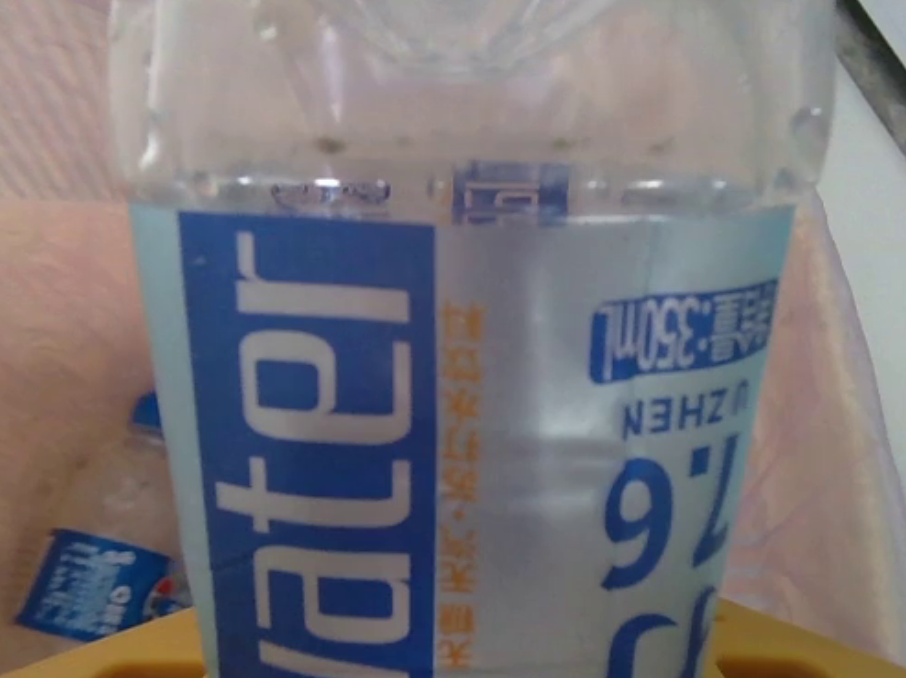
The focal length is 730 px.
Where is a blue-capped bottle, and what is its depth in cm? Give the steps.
Position in the image: (470, 174)
Edge pixels: (154, 357), (763, 357)
Size in the image = 763 - 154 = 609 px
True size ≈ 4.4 cm
Distance from the camera = focal length * true size / size in the image = 730 * 4.4 / 609 = 5.3 cm
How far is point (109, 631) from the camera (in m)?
0.300
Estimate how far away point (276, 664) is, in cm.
5.1
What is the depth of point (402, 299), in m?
0.045
